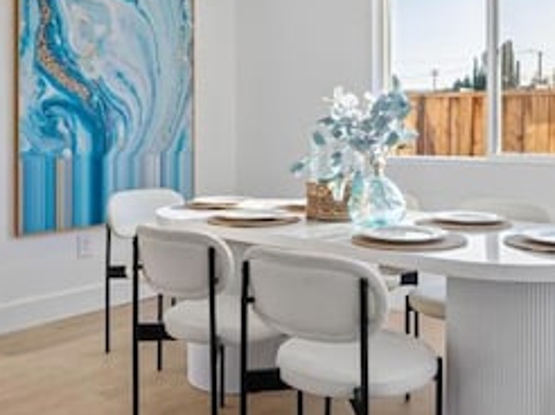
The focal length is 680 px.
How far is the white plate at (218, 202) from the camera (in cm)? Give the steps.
Endpoints: (187, 202), (242, 202)
True size ≈ 24.9 cm
Apparent size = 242 - 187 = 55 px
Distance from the camera = focal length × true size / apparent size = 680 × 24.9 / 55 = 307.9 cm
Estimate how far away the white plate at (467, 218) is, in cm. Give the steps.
Endpoints: (430, 219), (503, 219)
True size ≈ 27.8 cm
Apparent size = 503 - 430 = 73 px
Distance from the camera = focal length × true size / apparent size = 680 × 27.8 / 73 = 259.0 cm
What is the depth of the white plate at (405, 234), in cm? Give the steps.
Endpoints: (354, 235), (445, 235)
True size ≈ 29.7 cm
Apparent size = 445 - 354 = 91 px
Distance from the camera = focal length × true size / apparent size = 680 × 29.7 / 91 = 221.9 cm
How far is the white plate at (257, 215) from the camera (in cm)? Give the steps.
Endpoints: (216, 216), (299, 215)
True size ≈ 32.5 cm
Apparent size = √((299 - 216)² + (216 - 215)²) = 83 px
Distance from the camera = focal length × true size / apparent size = 680 × 32.5 / 83 = 266.3 cm
